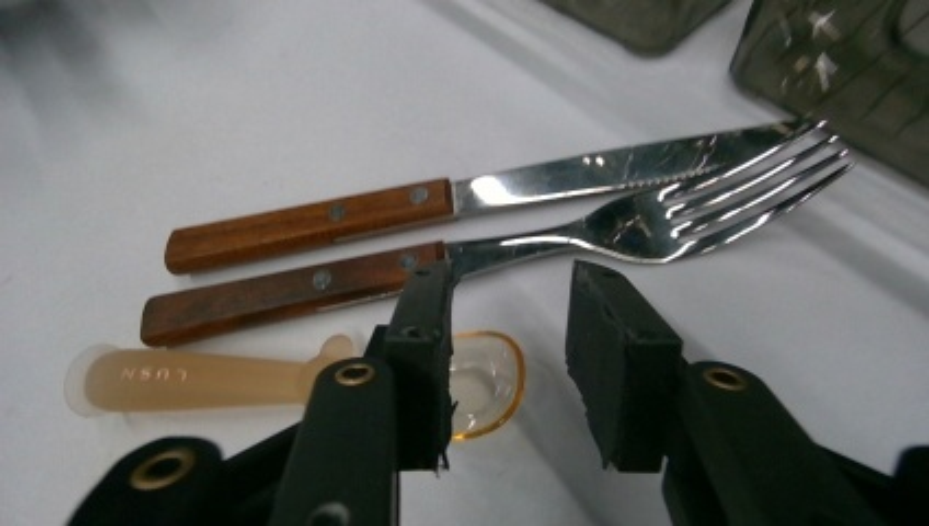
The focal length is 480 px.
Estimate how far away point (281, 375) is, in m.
0.126
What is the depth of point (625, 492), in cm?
10.7
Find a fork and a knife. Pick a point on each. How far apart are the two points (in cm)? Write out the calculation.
Fork: at (667, 224), depth ≈ 13.2 cm
Knife: at (305, 226), depth ≈ 15.0 cm
Offset in the image plane ≈ 10.6 cm
Depth offset = 15.0 - 13.2 = 1.8 cm
Distance = sqrt(offset in the image plane^2 + depth offset^2) = sqrt(10.6^2 + 1.8^2) = 10.8 cm
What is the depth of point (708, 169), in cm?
13.7
